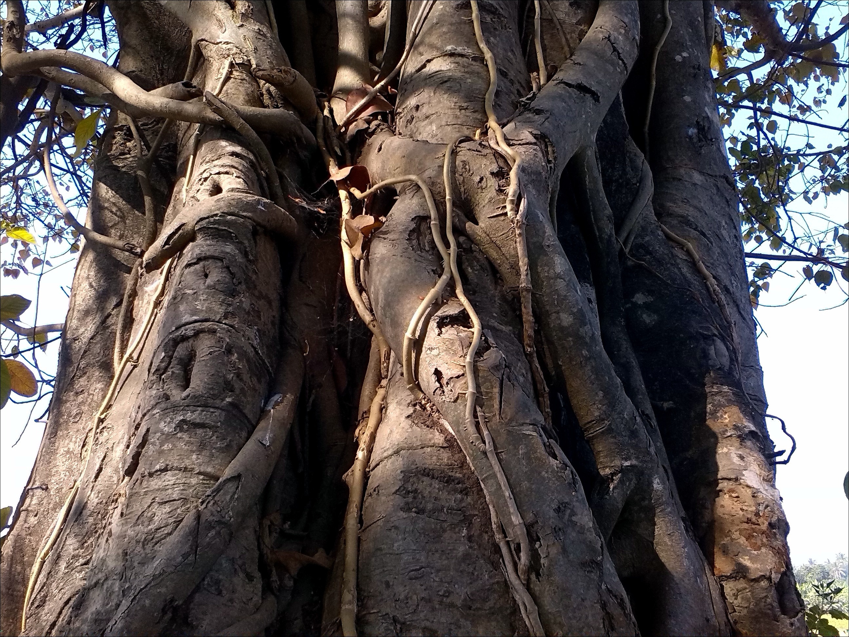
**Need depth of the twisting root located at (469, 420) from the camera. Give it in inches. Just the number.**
94.4

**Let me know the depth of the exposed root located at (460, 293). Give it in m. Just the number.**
2.614

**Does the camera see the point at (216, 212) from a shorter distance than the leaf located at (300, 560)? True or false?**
false

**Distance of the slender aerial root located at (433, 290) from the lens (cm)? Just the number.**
259.9

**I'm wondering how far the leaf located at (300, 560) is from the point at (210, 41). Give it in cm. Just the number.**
182.5

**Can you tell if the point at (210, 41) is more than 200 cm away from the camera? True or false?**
true

